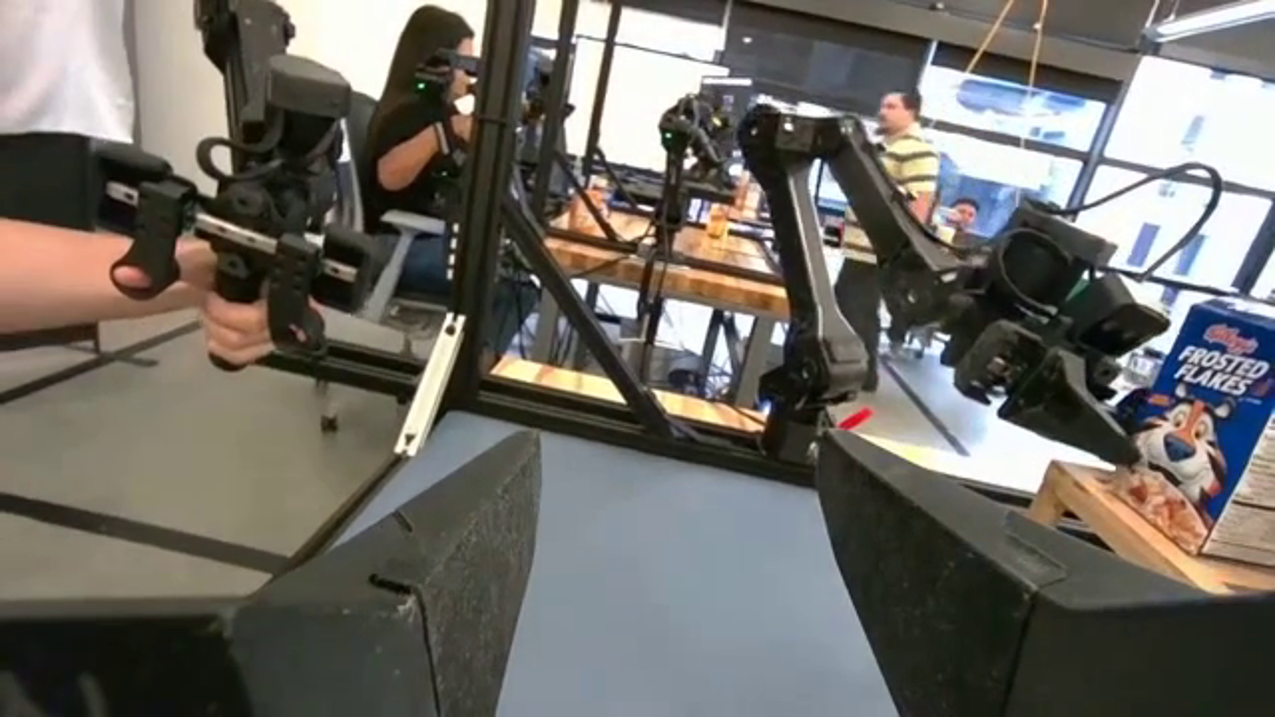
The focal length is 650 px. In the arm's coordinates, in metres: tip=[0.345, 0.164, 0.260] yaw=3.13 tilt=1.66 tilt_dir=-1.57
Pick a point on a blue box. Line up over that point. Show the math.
Blue box: pixel (1202, 490)
Spot straight below the gripper: below the image
Offset right in the image ~ 0.293 m
Offset up in the image ~ 0.195 m
Image right, in the arm's axes = (cos(yaw), sin(yaw)) = (cos(3.13), sin(3.13)) = (-1.000, 0.012)
Image up, in the arm's axes = (-sin(yaw), cos(yaw)) = (-0.012, -1.000)
Move = offset right * image right + offset up * image up = 0.293 * (-1.000, 0.012) + 0.195 * (-0.012, -1.000) = (-0.295, -0.191) m
New position = tip + move = (0.345, 0.164) + (-0.295, -0.191) = (0.050, -0.027) m
Length of the move = sqrt((-0.295)**2 + (-0.191)**2) = 0.351 m
Lined up before the move (within 0.02 m)? 0.351 >= 0.02, so no
